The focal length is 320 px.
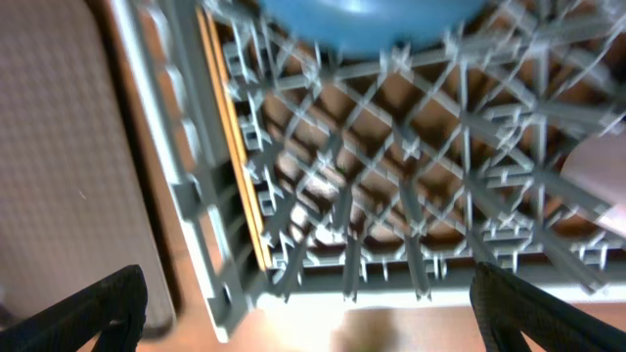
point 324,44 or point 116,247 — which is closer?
point 324,44

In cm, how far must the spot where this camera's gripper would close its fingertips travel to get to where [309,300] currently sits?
24.2

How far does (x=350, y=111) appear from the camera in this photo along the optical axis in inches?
10.91

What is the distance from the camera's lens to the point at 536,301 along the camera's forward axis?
0.066m

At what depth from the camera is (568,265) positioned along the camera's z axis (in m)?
0.228

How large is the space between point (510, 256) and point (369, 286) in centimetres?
13.0

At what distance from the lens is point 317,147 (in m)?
0.293

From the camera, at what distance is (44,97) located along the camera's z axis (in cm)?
32.7

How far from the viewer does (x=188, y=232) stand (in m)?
0.230

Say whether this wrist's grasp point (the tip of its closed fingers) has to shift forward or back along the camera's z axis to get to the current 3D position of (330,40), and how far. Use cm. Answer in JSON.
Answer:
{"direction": "forward", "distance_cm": 10.8}

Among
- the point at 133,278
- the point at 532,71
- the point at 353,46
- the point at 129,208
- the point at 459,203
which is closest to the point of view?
the point at 133,278

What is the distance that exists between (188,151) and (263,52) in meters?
0.104

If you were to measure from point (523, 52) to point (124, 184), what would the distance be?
0.389 meters

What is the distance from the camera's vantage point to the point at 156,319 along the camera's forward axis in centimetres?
8.8

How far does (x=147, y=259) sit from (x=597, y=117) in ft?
1.387

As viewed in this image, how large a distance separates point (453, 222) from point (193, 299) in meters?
0.304

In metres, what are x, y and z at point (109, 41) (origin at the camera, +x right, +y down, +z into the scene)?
(-0.190, -0.126, 0.297)

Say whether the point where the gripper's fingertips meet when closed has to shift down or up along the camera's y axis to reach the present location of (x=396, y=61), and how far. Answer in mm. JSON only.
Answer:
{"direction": "up", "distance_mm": 100}

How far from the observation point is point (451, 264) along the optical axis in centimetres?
30.1

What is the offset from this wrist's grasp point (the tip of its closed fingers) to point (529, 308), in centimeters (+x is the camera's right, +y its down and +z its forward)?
(4.6, -0.7, -2.9)

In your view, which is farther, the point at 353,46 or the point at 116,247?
the point at 116,247

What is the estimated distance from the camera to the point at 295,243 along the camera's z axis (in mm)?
316

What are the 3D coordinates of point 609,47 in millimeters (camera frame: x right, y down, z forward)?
(214, -91, 225)

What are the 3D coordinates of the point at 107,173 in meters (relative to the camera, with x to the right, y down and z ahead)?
(-0.221, -0.001, 0.343)

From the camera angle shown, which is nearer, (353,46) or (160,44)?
(353,46)

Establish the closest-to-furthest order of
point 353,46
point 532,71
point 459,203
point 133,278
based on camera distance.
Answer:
point 133,278 → point 353,46 → point 532,71 → point 459,203

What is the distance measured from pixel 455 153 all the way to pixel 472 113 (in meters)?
0.035
